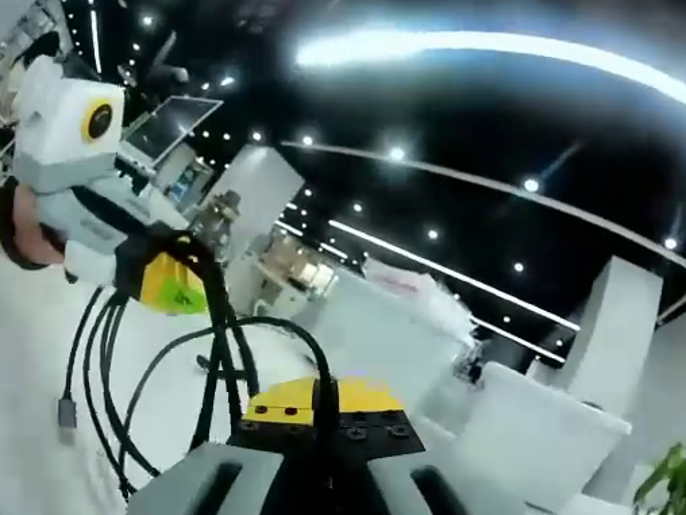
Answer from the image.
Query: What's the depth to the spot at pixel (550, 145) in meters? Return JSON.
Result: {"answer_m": 1.89}
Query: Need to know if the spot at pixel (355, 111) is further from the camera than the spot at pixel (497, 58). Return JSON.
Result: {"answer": true}
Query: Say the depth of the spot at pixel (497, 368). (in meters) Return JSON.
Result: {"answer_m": 0.50}
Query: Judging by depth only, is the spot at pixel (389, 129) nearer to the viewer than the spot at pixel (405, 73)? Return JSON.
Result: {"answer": false}
